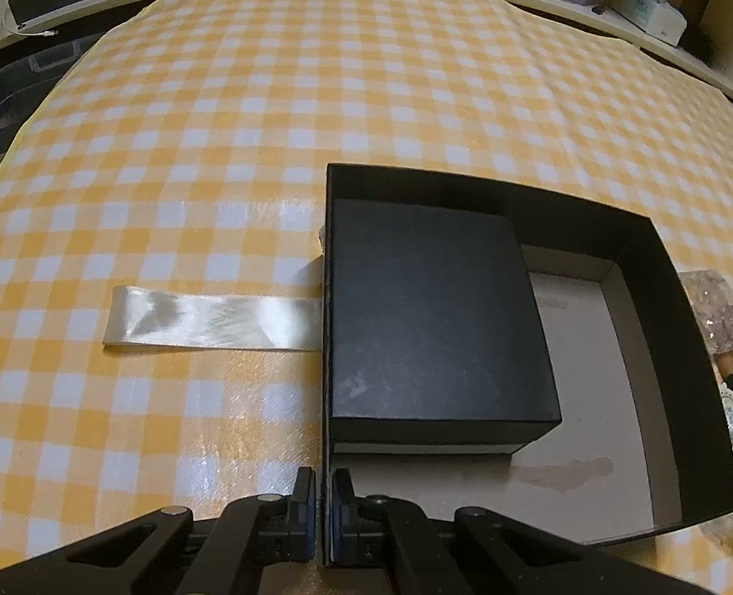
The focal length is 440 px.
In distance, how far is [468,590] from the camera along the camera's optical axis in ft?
0.185

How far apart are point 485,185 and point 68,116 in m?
0.343

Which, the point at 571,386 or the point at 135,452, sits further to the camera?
the point at 571,386

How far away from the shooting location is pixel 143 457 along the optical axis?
0.177m

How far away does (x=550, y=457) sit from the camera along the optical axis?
0.203 meters

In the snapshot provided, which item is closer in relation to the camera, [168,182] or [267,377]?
[267,377]

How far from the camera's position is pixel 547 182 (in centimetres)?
32.3

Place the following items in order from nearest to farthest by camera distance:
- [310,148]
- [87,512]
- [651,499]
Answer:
1. [87,512]
2. [651,499]
3. [310,148]

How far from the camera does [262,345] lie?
217 millimetres

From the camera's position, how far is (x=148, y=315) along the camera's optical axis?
0.209 meters

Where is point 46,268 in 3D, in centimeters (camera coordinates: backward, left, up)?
(-22.1, 19.6, 2.7)

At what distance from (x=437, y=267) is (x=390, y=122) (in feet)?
0.599

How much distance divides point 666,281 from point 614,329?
55 mm

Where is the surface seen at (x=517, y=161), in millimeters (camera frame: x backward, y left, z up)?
(-330, -122, 114)

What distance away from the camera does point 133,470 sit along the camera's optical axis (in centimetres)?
17.2

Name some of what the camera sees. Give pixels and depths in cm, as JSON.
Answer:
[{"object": "smaller closed black box", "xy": [431, 313], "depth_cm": 18.0}, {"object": "large open black box", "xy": [678, 324], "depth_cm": 20.1}, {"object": "pale satin ribbon", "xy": [214, 321], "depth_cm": 21.9}]

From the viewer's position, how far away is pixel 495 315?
184 mm

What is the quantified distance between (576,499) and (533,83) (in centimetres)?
39.2
